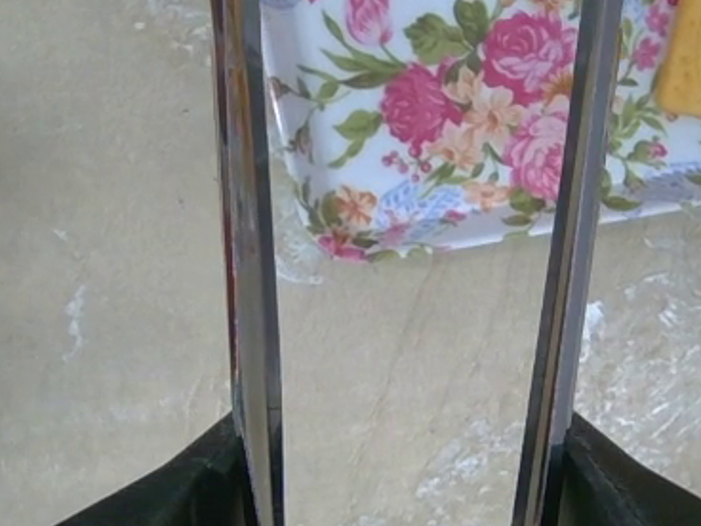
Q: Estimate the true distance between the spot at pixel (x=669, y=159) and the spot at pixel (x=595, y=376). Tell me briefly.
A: About 8.2 centimetres, straight-line.
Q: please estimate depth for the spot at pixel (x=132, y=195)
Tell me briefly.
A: About 30.2 centimetres from the camera.
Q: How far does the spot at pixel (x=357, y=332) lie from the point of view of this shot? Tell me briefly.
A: 30.4 centimetres from the camera.
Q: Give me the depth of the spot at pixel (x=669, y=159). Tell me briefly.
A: 28.1 centimetres or so.
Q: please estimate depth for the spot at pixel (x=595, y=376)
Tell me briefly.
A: Maybe 29.9 centimetres.
